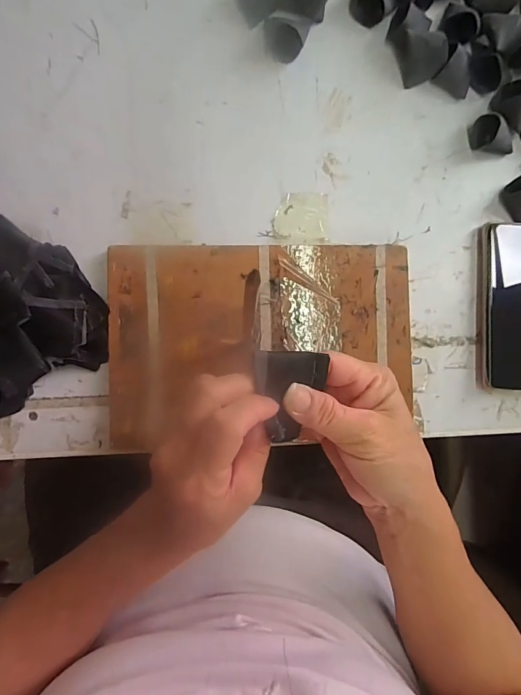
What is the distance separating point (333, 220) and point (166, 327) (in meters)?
0.19

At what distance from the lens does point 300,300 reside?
34.9 centimetres

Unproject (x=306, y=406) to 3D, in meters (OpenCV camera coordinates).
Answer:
(0.026, 0.033, 0.215)

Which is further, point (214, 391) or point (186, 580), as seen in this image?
point (186, 580)

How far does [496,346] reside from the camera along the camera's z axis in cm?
35.8

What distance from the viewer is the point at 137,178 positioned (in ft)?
1.17

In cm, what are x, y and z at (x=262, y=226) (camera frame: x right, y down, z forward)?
(0.2, -11.4, 35.9)

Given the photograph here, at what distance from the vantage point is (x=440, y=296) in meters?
0.37

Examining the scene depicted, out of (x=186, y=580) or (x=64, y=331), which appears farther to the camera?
(x=64, y=331)

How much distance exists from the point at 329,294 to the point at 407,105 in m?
0.21

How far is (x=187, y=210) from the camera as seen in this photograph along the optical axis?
0.35 metres

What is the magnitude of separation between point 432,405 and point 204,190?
0.30 metres

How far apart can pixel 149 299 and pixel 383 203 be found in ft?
0.79

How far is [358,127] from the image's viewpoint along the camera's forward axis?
37.4 centimetres

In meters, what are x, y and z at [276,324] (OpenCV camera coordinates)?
(0.014, -0.021, 0.346)

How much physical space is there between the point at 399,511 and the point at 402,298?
0.20 meters

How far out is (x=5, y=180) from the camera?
0.34 metres

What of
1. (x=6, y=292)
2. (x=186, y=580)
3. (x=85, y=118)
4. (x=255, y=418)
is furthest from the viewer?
(x=85, y=118)

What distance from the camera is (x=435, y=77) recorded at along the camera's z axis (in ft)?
1.22

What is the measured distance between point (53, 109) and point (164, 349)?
246 mm

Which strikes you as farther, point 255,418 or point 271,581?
point 271,581

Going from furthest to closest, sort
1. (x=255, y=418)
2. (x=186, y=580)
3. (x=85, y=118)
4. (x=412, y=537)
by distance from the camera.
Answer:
(x=85, y=118), (x=186, y=580), (x=412, y=537), (x=255, y=418)

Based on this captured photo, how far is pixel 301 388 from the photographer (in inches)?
8.51
